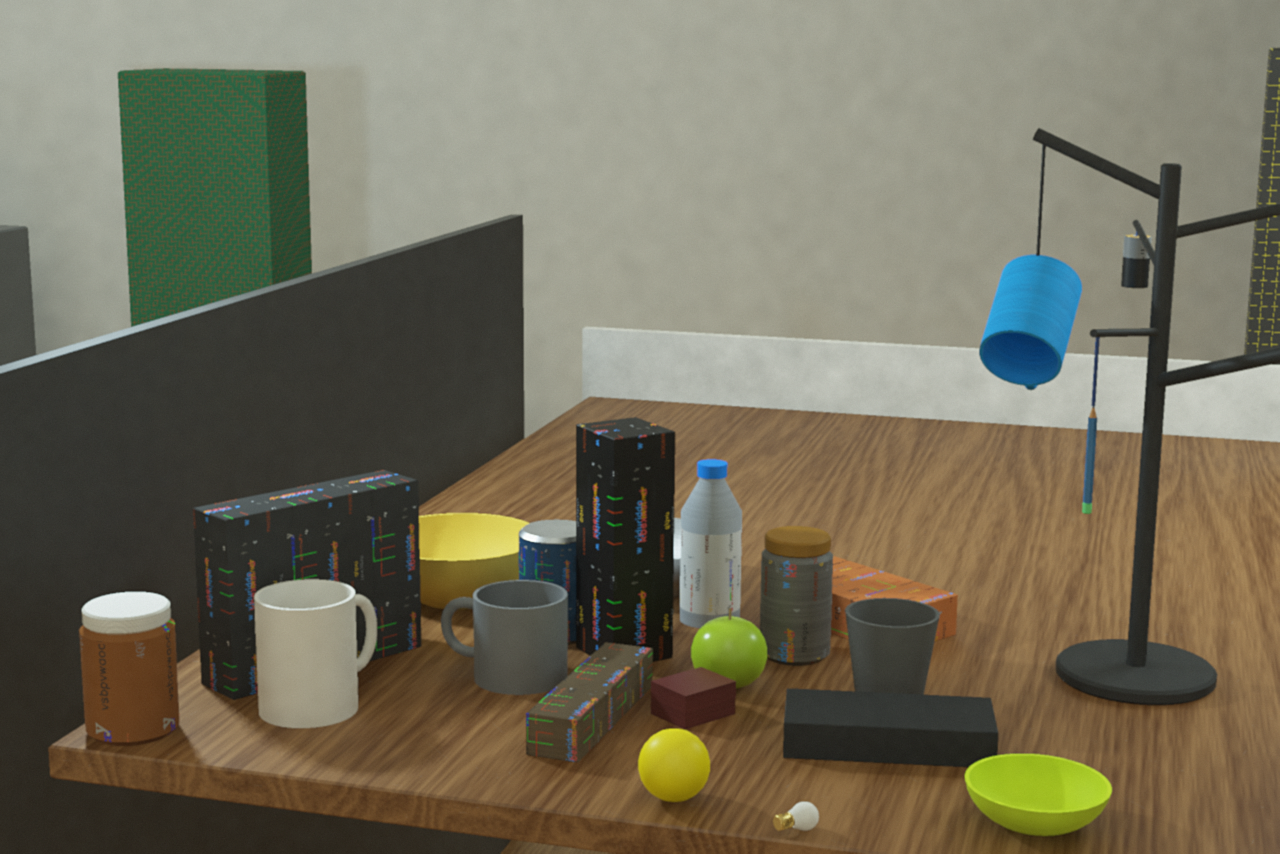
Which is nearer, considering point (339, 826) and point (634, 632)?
point (634, 632)

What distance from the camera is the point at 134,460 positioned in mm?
1877

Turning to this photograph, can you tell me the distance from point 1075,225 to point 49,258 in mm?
2708

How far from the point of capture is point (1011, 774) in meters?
1.46

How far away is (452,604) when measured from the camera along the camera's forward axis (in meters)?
1.72

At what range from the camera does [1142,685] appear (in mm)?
1673

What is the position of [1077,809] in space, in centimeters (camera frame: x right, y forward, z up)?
(32.5, 136.5, -28.4)

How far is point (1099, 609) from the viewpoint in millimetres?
1931

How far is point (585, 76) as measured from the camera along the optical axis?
4.43m

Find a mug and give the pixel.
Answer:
[1035,311]

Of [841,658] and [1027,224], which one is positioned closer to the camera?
[841,658]

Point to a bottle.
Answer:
(710,548)

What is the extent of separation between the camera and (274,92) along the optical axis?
3.26 metres

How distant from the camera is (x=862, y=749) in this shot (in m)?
1.53

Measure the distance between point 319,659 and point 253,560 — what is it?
0.404 feet

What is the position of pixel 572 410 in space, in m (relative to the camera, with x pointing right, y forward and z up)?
(-0.105, 2.875, 0.026)

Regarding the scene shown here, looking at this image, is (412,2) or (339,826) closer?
(339,826)

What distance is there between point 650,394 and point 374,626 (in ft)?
4.34

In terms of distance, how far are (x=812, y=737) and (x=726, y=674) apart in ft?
0.51
